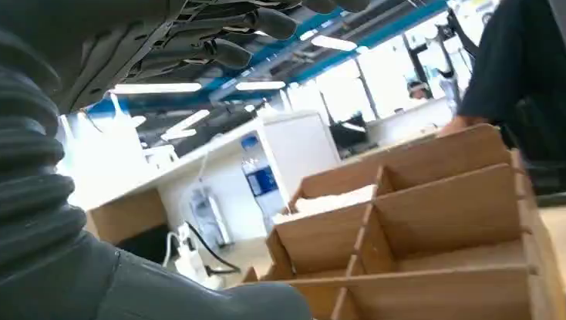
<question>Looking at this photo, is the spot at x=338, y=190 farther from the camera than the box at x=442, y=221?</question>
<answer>Yes</answer>
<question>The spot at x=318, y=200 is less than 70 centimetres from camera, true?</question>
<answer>Yes</answer>
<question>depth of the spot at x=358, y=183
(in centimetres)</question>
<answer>34.2 centimetres</answer>
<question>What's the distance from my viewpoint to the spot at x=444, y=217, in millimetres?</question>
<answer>261 millimetres</answer>
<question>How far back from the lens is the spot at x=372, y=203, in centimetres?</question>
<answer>28.1 centimetres</answer>
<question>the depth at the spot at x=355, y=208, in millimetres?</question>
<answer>288 millimetres</answer>
